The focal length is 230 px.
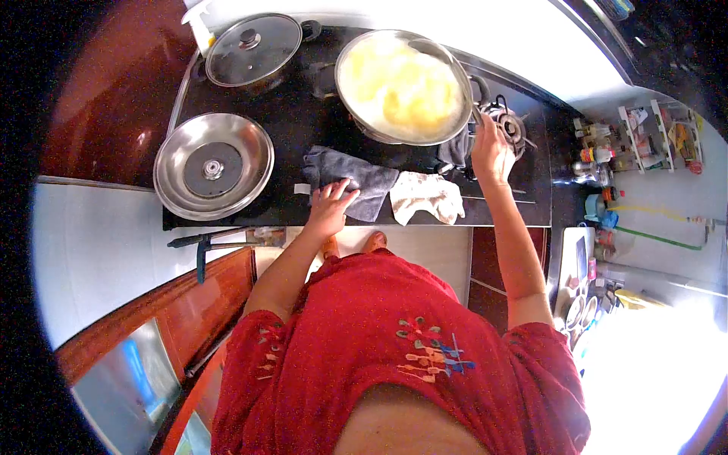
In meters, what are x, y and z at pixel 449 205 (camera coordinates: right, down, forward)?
(0.162, -0.073, 0.621)

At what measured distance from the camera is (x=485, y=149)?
1.187ft

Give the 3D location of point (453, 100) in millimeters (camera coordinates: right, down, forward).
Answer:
(147, -306, 465)

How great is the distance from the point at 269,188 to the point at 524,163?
0.87m

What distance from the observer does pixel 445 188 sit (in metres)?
0.61

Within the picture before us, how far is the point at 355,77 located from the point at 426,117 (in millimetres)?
179

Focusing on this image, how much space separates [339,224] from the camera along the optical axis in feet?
1.60

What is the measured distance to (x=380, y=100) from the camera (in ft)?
1.41

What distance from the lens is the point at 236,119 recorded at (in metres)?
0.46

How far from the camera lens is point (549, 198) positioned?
768mm

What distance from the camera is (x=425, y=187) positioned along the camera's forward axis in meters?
0.60

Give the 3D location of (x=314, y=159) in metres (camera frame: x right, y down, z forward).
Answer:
(-0.181, -0.174, 0.519)

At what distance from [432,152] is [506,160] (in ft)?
0.93

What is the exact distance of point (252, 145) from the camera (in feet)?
1.50

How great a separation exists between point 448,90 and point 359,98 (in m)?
0.21

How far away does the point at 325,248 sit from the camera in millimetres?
1285
